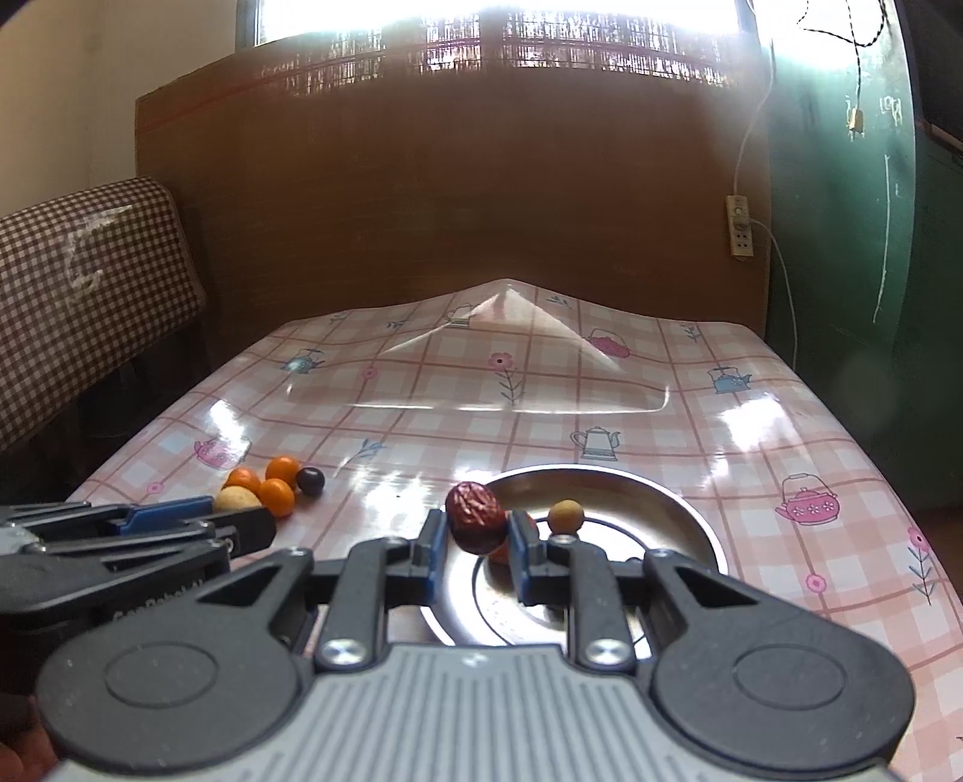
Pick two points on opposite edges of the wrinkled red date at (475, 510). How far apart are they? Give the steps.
True span ~ 2.4 cm
Endpoints: (468, 481), (487, 554)
Span in pixels = sqrt((487 - 468)**2 + (554 - 481)**2) = 75 px
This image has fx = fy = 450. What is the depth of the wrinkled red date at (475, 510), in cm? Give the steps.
Depth = focal length * true span / span in pixels = 450 * 2.4 / 75 = 14.4 cm
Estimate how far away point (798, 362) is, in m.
0.775
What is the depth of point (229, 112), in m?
0.828
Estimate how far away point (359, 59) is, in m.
0.782
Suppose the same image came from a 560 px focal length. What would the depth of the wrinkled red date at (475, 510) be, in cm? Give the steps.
Depth = focal length * true span / span in pixels = 560 * 2.4 / 75 = 17.9 cm
